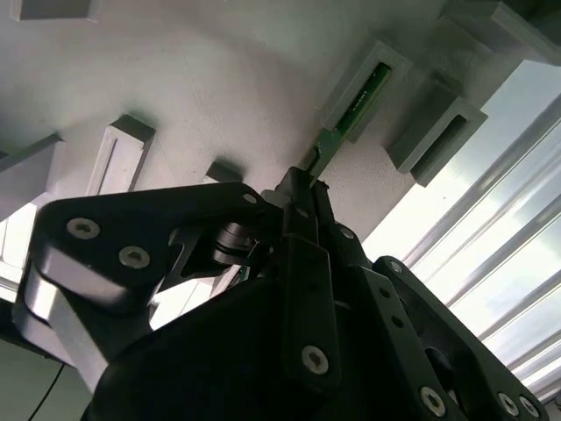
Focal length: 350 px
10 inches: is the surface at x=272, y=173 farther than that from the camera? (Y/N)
N
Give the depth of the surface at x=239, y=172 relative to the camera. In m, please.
0.170 meters
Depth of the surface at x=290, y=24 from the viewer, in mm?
137 millimeters
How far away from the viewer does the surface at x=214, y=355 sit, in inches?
2.6 inches
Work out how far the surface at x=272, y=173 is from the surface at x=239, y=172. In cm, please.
1.6 centimeters
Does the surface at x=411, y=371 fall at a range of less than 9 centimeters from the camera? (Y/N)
Y
